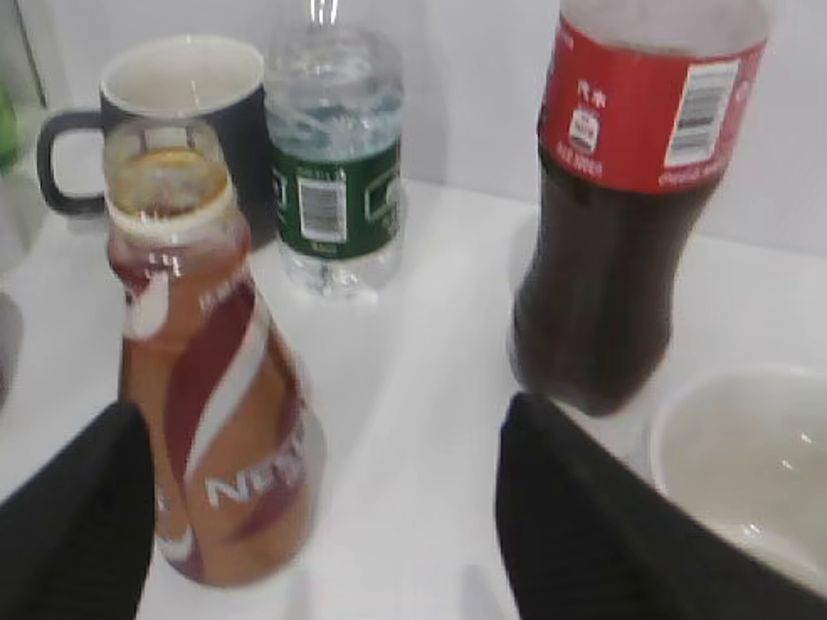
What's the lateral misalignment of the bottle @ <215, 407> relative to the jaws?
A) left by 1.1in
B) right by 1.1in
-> A) left by 1.1in
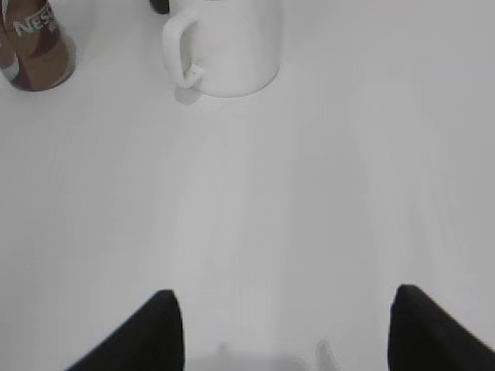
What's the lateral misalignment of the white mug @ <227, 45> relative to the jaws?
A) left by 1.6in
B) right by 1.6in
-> A) left by 1.6in
